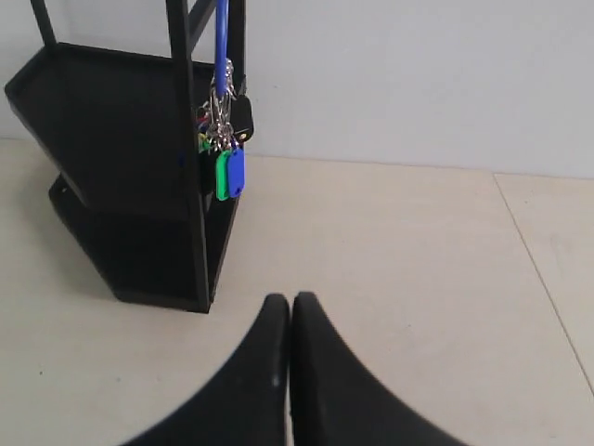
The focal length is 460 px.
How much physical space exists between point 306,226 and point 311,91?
18.5cm

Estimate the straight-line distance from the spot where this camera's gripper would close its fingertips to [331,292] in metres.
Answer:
0.443

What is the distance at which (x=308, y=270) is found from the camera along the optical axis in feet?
1.883

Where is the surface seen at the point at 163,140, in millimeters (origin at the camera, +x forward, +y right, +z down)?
(452, -130, -62)

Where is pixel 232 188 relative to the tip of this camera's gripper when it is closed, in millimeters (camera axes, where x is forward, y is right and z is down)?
(260, -52, -45)

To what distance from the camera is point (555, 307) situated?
0.565m

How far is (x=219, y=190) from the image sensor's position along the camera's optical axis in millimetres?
379

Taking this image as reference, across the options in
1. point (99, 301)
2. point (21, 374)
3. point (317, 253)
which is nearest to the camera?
point (21, 374)

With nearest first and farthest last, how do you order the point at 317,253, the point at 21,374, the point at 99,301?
the point at 21,374 < the point at 99,301 < the point at 317,253

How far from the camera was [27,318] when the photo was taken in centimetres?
49.9

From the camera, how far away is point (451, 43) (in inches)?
22.48

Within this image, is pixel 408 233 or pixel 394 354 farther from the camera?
pixel 408 233

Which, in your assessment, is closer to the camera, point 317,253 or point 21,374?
point 21,374

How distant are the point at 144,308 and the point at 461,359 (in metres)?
0.357

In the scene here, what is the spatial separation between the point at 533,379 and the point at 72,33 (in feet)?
2.201

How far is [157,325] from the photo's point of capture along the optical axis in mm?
505

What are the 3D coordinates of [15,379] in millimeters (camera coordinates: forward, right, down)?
(453, -275, 173)

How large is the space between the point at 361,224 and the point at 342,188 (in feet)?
0.242

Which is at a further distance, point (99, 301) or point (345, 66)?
point (345, 66)

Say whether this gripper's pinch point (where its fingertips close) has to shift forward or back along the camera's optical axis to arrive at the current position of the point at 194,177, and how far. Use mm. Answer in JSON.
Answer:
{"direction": "forward", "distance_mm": 258}

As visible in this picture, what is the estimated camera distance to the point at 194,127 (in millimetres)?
347

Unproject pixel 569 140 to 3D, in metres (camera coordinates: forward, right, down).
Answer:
(0.684, 0.405, -0.093)

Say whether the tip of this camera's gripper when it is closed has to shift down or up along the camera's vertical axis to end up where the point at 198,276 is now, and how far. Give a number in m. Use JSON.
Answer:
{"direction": "down", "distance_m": 0.045}

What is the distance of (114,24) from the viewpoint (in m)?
0.565

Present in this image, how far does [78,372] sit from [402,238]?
1.364 ft

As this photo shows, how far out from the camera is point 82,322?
0.500 metres

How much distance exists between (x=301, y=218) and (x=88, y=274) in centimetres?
27.5
